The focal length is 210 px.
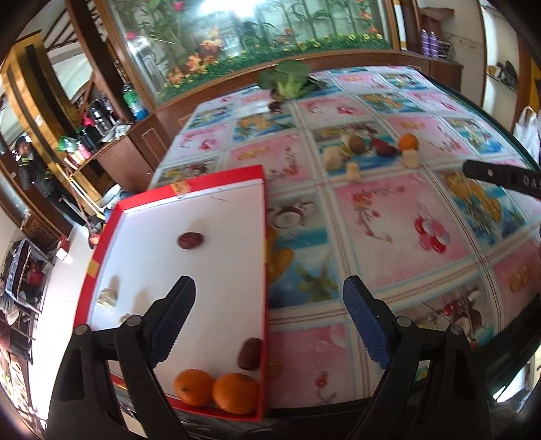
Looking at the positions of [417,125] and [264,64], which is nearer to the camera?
[417,125]

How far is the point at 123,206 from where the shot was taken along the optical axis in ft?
0.93

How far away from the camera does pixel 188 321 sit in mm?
163

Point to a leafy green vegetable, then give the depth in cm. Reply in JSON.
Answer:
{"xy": [287, 80], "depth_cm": 38.7}

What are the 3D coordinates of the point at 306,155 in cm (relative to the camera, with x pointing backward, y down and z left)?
(-27.4, -9.4, -5.3)

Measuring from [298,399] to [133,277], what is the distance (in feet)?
0.72

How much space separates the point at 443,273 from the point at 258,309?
0.16 m

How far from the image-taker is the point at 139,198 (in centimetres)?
27.5

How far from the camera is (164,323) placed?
0.07 metres

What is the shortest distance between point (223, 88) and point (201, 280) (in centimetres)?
124.3

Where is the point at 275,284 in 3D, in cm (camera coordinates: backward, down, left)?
(-17.4, 5.3, -0.6)

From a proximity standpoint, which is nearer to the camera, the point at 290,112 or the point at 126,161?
the point at 290,112

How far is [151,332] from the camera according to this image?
62 mm

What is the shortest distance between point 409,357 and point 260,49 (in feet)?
4.67

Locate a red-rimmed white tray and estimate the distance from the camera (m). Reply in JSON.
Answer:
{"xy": [189, 184], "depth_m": 0.260}

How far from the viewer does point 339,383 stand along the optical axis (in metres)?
0.11

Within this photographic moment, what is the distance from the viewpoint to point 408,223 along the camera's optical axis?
6.67 inches

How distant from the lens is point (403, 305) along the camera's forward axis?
12.8 cm

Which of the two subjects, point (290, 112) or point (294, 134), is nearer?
point (294, 134)
